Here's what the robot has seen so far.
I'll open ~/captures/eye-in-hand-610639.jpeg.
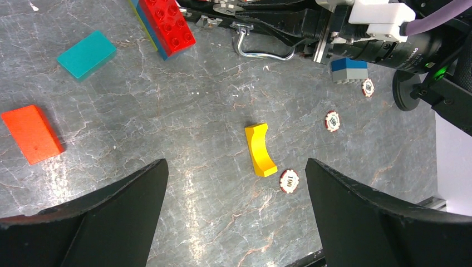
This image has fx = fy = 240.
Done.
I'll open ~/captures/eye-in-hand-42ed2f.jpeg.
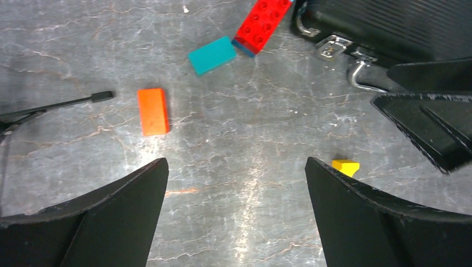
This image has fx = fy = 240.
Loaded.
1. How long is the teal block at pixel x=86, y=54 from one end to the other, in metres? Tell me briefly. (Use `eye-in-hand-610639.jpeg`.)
Probably 0.051 m.
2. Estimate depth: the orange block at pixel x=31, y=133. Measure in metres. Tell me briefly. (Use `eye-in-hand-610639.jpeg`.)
Looks like 0.219 m.
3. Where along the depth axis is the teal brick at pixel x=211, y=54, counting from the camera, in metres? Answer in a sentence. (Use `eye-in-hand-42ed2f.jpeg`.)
That's 0.269 m.
